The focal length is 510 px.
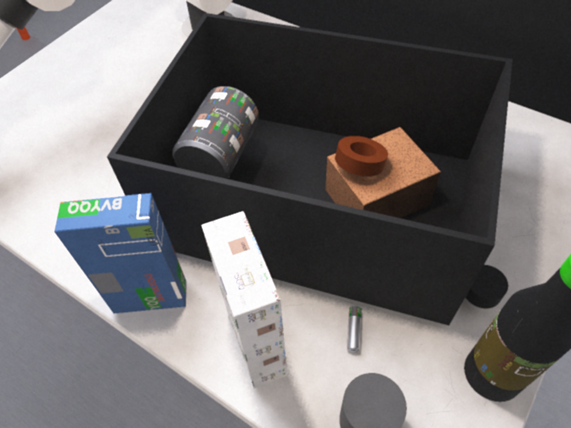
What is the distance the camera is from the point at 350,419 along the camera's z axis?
1.517 feet

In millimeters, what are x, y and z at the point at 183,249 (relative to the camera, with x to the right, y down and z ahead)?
(-128, 44, 632)

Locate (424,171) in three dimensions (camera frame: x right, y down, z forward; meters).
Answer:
(0.168, -0.052, 0.619)

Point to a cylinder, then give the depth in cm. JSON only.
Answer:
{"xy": [488, 288], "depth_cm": 57.9}

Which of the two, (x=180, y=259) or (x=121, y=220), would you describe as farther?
(x=180, y=259)

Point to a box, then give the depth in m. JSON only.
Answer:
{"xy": [123, 251], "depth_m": 0.493}

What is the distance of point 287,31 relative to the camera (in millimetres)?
636

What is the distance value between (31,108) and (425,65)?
2.013 feet

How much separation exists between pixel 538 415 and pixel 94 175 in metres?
1.317

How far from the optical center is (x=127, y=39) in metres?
0.913

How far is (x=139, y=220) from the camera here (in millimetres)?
459

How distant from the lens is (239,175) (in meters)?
0.714

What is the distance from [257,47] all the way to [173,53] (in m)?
0.273

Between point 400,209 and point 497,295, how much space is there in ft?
0.496

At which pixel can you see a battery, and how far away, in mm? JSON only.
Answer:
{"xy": [354, 329], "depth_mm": 564}

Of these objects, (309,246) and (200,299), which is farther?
(200,299)

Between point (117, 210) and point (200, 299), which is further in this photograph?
point (200, 299)

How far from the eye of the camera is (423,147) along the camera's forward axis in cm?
72.2

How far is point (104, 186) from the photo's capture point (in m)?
0.714

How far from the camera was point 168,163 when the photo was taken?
64.3cm
